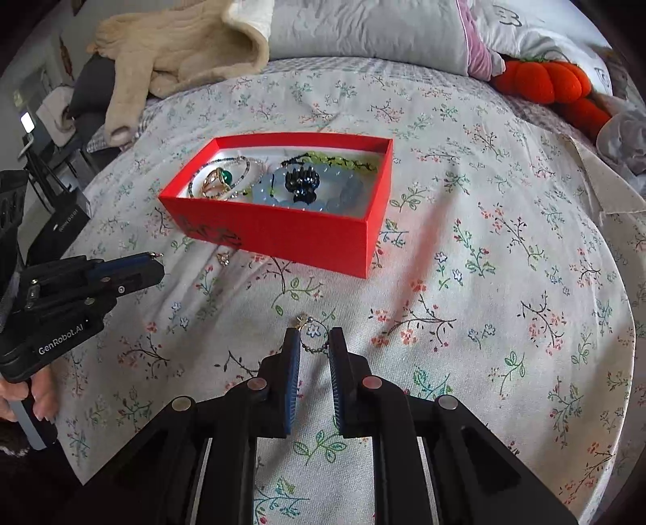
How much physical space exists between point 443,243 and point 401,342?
0.087 meters

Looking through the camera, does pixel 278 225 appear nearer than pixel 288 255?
Yes

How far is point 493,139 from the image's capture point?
0.265 metres

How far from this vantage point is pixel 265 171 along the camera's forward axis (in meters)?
0.202

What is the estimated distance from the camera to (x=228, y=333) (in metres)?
0.158

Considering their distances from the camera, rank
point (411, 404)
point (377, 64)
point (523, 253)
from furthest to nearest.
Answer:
point (377, 64)
point (523, 253)
point (411, 404)

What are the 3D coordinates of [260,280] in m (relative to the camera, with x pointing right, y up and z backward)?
(-0.040, -0.006, -0.177)

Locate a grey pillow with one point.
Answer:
[363, 28]

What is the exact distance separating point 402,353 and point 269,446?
0.317 ft

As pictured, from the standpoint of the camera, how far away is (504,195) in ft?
0.644

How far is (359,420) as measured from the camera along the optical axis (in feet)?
0.204

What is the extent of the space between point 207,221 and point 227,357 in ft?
0.354

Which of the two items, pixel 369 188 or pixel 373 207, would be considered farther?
pixel 369 188

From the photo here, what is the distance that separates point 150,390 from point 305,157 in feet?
0.739

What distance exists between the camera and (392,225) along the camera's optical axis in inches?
7.74

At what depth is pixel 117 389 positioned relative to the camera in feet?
0.463

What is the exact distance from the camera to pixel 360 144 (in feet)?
0.580

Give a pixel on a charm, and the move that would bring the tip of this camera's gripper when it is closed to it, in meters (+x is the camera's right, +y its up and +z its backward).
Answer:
(313,332), offset (-0.003, -0.002, -0.028)

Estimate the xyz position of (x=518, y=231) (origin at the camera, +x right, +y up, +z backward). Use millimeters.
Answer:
(192, 39, -175)

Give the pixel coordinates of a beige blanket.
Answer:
(177, 48)
